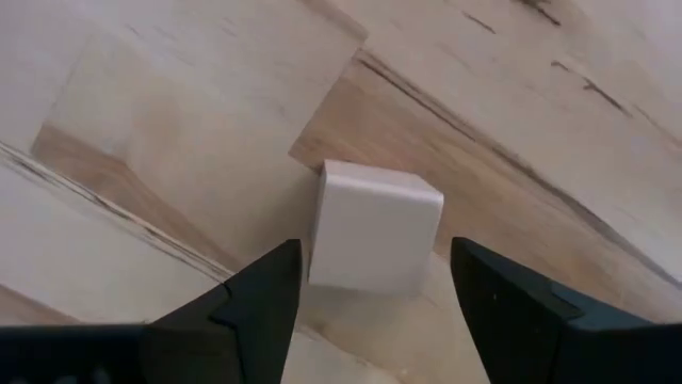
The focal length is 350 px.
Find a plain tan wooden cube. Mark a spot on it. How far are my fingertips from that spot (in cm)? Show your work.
Where the fingertips would meet: pixel (380, 251), depth ≈ 10.9 cm
Plain tan wooden cube: pixel (379, 206), depth ≈ 8.8 cm
Forward = object depth − fingertip depth = 8.8 − 10.9 = -2.1 cm
Right of the fingertips ≈ -0.2 cm
Down from the fingertips ≈ -1.5 cm
Straight-line distance = √(forward² + right² + down²) = √((-2.1)² + (-0.2)² + (-1.5)²) = 2.6 cm
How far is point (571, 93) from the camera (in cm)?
11.0
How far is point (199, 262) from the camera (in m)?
0.11
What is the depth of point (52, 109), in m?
0.10
